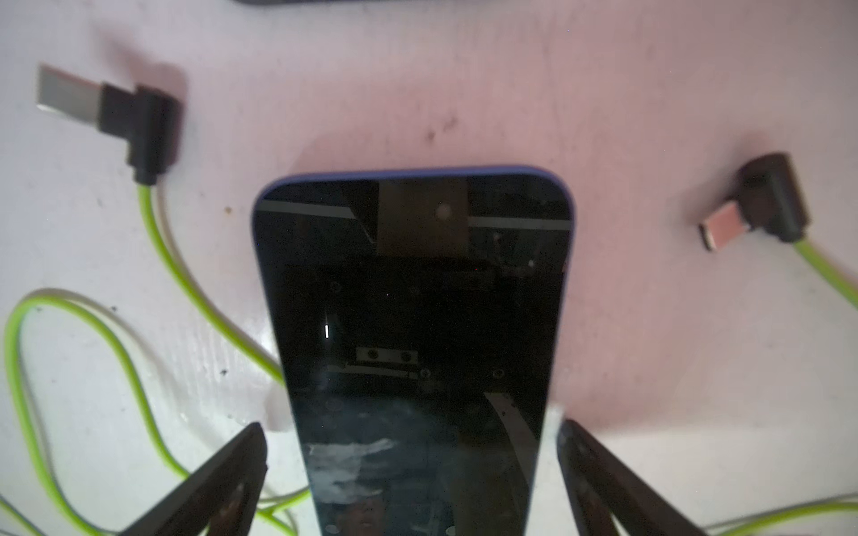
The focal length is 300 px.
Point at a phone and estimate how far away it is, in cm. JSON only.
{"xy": [412, 266], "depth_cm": 7.3}
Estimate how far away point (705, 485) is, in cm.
10.5
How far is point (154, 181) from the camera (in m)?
0.073
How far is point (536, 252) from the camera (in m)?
0.070
